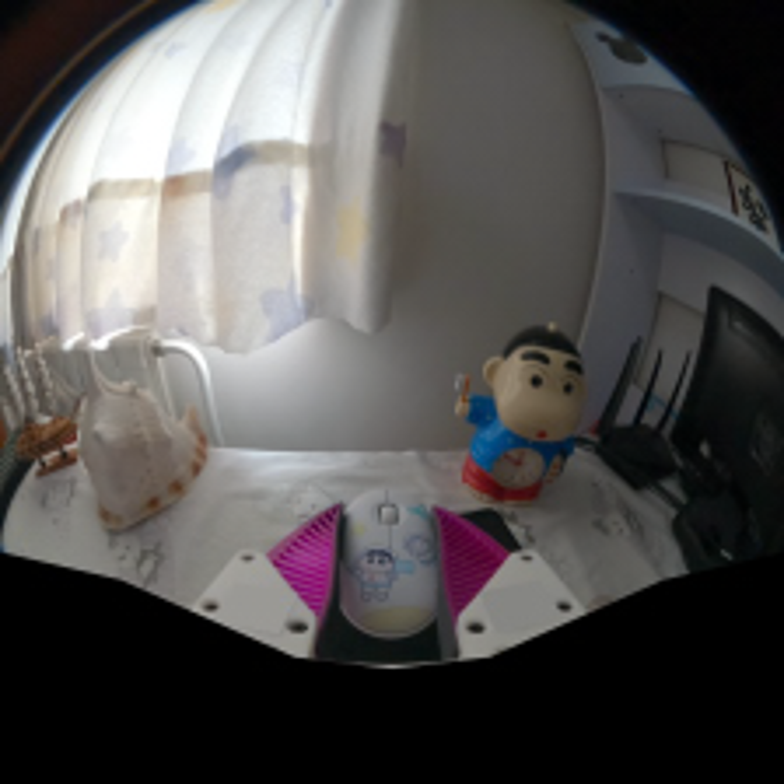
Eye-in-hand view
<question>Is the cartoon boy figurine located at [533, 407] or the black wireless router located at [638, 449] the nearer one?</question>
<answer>The cartoon boy figurine.</answer>
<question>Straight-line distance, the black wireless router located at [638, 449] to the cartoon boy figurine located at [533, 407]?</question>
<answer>38 cm.</answer>
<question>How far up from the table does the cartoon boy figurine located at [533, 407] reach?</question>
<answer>21 cm.</answer>
